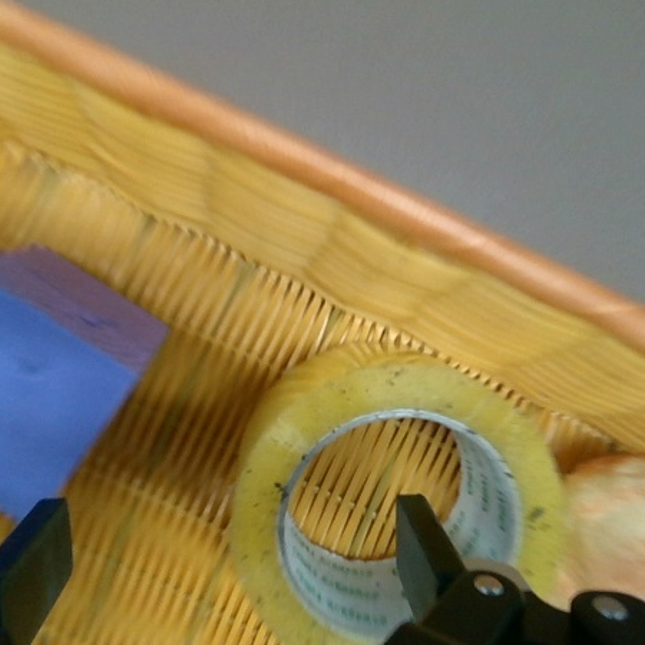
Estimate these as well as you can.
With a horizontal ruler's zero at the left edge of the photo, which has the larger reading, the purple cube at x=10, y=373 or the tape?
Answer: the tape
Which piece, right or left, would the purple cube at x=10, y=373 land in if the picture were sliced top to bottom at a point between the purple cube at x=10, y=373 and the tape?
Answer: left
